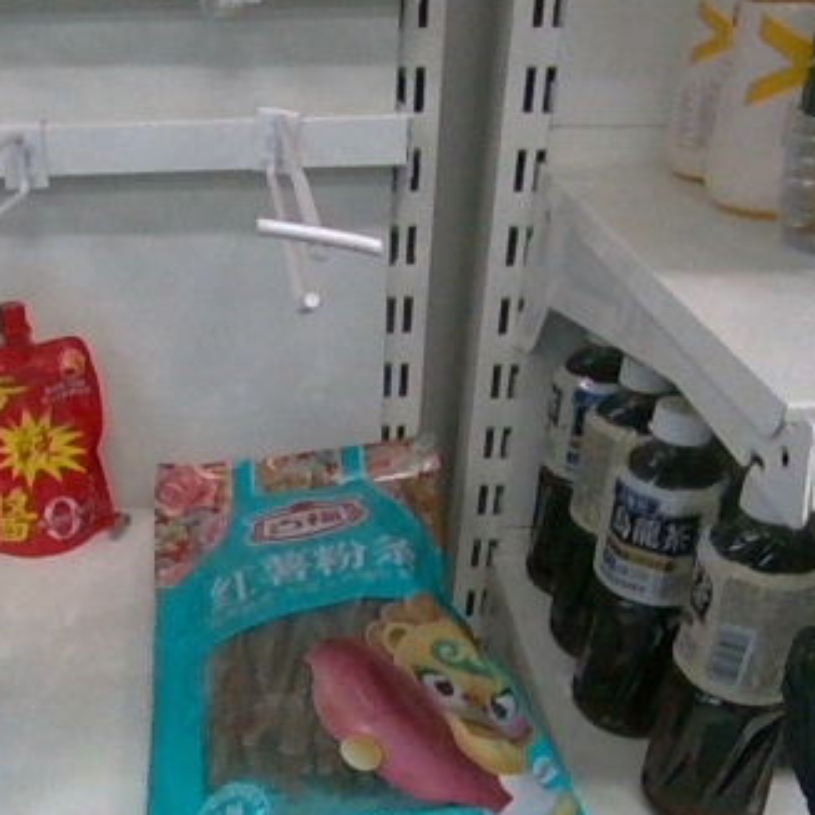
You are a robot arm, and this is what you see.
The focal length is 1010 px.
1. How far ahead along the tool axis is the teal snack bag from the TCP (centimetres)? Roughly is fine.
28
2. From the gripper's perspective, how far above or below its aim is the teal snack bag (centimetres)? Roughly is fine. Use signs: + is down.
27
